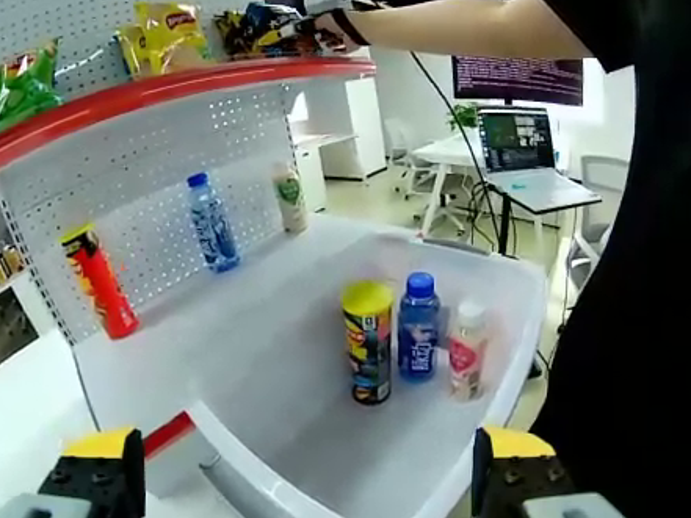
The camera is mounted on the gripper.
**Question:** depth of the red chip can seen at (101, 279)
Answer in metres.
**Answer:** 0.432 metres

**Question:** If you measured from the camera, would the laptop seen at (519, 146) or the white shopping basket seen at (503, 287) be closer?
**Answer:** the white shopping basket

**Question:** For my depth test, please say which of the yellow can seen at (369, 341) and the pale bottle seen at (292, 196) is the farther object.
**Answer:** the pale bottle

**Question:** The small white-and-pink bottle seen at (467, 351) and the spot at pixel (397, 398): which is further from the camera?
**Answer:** the spot at pixel (397, 398)

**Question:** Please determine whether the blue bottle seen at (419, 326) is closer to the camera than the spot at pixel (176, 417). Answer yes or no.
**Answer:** no

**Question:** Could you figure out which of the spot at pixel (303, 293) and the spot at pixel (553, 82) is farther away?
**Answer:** the spot at pixel (553, 82)

